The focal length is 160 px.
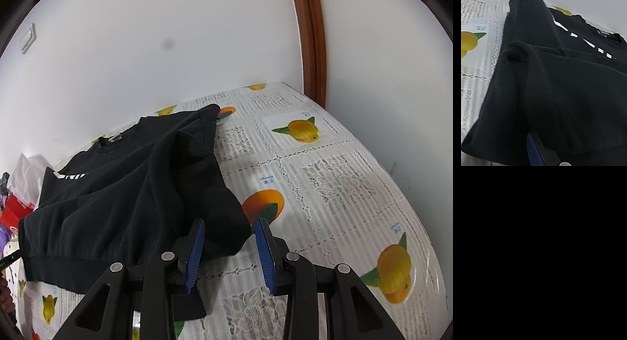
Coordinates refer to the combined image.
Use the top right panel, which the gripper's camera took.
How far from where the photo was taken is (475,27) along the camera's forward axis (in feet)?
0.798

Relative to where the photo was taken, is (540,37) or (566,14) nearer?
(540,37)

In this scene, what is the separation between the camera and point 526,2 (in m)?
0.278

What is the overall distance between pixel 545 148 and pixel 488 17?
26.8 centimetres

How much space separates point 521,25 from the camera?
24.7 centimetres

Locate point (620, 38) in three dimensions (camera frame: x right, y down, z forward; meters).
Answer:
(0.256, -0.142, 0.484)

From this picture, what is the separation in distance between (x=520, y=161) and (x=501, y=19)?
10.00 inches

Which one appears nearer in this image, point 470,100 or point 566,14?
point 470,100

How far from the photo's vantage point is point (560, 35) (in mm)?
285

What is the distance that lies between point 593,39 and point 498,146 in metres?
0.321

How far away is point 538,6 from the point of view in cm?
27.6

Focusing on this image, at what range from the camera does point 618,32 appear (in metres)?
0.580

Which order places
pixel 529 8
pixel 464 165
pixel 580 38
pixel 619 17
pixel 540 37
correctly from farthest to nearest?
pixel 619 17, pixel 580 38, pixel 529 8, pixel 540 37, pixel 464 165

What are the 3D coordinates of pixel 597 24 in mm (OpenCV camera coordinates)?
(193, -194, 523)

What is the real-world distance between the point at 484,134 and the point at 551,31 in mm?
200

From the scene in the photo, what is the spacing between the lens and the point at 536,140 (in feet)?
0.334

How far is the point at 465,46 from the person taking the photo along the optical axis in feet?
0.680
